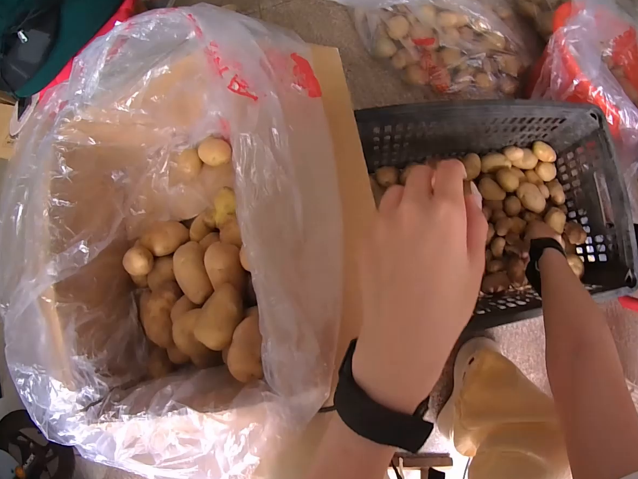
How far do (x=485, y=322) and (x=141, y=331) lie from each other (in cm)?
50.8

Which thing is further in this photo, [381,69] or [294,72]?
[381,69]

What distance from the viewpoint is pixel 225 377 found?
12.86 inches

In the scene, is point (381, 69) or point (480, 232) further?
point (381, 69)

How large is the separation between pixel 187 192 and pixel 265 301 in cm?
30.3

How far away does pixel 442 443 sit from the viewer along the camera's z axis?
64.0 cm

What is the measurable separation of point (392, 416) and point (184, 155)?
1.541 feet

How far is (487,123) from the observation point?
0.491m

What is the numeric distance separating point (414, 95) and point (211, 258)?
62.5 centimetres

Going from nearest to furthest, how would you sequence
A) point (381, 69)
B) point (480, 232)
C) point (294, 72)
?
point (480, 232) < point (294, 72) < point (381, 69)

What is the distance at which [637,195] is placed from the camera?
0.616m

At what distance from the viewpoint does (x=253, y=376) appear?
0.315m

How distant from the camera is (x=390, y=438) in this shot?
0.503 ft

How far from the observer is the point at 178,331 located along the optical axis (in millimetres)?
374

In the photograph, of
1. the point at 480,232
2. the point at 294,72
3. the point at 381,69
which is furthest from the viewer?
the point at 381,69

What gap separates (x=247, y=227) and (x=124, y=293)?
0.980 ft

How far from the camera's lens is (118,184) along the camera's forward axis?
432 millimetres

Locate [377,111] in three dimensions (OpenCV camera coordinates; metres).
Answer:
(0.078, -0.189, 0.459)

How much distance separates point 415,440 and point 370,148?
513 millimetres

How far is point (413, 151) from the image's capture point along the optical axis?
0.609 m

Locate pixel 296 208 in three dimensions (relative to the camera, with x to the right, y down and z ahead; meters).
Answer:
(-0.019, -0.026, 0.279)

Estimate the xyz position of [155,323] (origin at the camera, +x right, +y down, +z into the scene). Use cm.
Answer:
(-22.8, 10.4, 40.9)
